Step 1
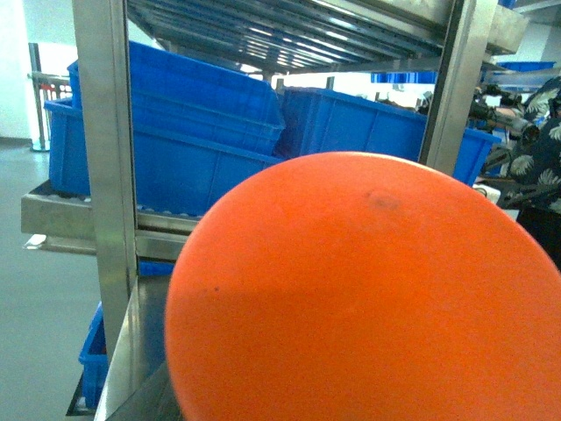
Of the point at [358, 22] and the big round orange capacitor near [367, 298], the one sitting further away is the point at [358, 22].
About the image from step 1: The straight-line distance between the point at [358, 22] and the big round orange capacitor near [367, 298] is 0.77 metres.
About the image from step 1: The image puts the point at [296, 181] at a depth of 0.08 metres.
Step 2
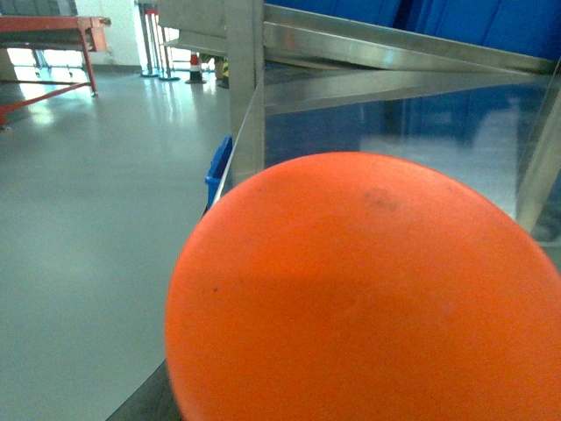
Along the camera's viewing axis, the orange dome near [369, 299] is 0.06 metres out.
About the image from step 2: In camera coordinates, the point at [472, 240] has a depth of 0.07 metres.
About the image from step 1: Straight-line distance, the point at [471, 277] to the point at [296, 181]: 0.04 metres.
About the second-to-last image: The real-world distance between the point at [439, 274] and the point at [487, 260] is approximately 0.01 metres.
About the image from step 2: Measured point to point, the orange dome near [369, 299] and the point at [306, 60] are 0.68 metres apart.
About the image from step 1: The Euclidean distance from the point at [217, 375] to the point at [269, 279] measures 0.02 metres.
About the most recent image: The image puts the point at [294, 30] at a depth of 0.63 metres.
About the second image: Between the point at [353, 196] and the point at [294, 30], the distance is 0.65 metres.
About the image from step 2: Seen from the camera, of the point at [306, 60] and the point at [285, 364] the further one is the point at [306, 60].
